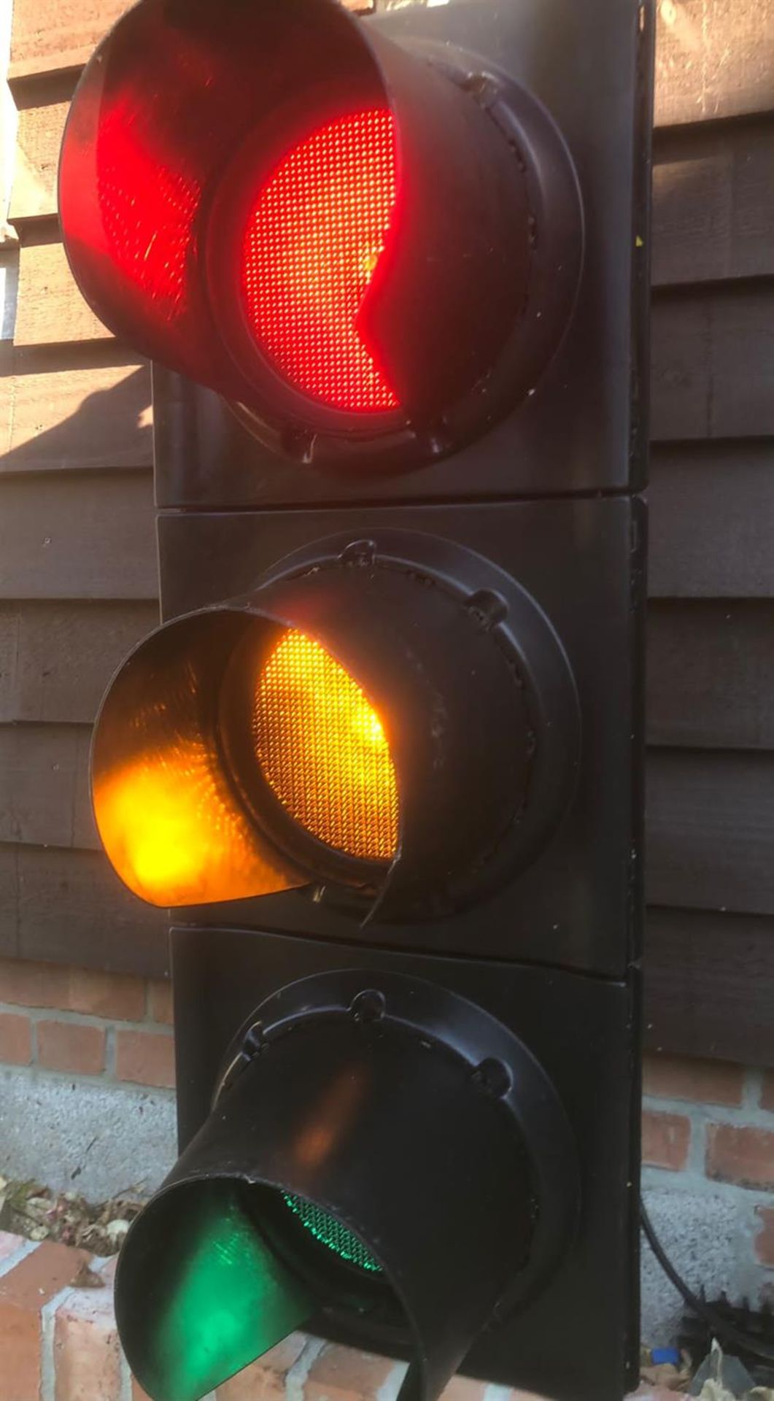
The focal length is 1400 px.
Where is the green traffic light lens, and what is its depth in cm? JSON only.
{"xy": [332, 1234], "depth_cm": 99.5}
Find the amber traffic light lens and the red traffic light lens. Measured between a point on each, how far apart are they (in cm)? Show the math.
Amber traffic light lens: pixel (325, 750), depth ≈ 92.8 cm
Red traffic light lens: pixel (324, 260), depth ≈ 89.8 cm
Gap in the image plane ≈ 31.4 cm
Depth gap = 92.8 − 89.8 = 3.0 cm
Straight-line distance = √(gap in the image plane² + depth gap²) = √(31.4² + 3.0²) = 31.5 cm
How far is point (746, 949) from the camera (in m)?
1.337
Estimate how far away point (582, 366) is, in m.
0.880
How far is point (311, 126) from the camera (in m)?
0.895
